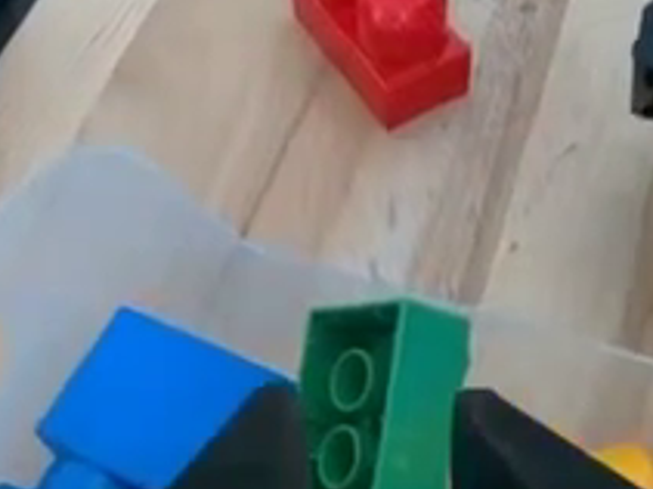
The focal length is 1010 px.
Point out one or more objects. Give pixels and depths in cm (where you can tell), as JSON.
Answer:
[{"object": "clear box", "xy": [137, 193]}, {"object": "long green brick", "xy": [382, 391], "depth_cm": 19.6}]

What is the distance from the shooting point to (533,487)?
8.0 cm

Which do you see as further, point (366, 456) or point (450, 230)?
point (450, 230)

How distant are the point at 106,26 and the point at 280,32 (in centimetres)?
6.2

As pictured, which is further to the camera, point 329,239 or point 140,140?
point 140,140

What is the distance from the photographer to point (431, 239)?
0.954ft

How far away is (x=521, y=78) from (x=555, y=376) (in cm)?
10.4

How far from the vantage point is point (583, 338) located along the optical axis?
10.61 inches

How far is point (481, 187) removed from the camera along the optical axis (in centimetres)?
30.0

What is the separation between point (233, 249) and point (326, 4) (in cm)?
8.5

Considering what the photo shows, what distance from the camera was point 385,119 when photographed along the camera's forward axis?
311mm

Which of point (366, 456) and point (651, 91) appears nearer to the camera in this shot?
point (366, 456)

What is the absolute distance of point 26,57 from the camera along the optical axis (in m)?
0.35

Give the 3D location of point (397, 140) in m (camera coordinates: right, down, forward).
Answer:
(0.022, -0.032, 0.312)

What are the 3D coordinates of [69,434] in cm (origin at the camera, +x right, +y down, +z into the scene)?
(-5.9, 4.4, 22.7)

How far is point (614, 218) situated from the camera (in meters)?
0.29

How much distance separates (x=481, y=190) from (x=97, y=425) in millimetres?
135

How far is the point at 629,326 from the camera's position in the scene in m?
0.27
